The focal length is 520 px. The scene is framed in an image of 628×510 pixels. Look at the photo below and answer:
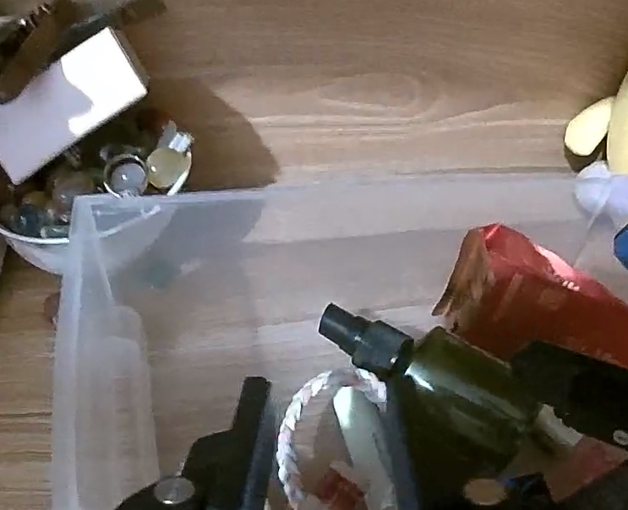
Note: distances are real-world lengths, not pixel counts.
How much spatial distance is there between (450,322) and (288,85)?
6.44 inches

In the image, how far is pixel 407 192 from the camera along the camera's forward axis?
0.689 feet

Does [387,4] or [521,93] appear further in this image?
[521,93]

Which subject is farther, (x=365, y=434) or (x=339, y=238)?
(x=339, y=238)

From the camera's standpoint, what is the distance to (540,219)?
0.805 feet

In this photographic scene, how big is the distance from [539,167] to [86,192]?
13.12 inches

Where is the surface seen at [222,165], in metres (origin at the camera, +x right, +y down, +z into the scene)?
(-0.057, -0.055, 0.317)

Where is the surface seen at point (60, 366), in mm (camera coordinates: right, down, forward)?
(-68, 29, 125)

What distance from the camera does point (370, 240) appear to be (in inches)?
8.80

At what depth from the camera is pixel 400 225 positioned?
221mm

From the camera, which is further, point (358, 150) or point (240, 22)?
point (358, 150)

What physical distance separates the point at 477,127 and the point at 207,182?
189mm

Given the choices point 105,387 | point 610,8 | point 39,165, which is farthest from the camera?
point 610,8

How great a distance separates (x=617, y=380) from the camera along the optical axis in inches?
4.36

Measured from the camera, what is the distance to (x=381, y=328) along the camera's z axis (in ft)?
0.673

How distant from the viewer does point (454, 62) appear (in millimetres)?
309

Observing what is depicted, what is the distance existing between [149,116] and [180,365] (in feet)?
0.422

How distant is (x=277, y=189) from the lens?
0.196 m

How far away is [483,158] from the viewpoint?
0.367 m

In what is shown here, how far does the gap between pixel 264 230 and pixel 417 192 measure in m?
0.064

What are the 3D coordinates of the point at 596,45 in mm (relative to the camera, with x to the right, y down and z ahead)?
(205, -155, 318)

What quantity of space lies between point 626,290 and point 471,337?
9.4 centimetres

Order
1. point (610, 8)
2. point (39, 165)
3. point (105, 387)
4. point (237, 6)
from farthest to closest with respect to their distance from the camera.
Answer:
point (610, 8)
point (237, 6)
point (39, 165)
point (105, 387)
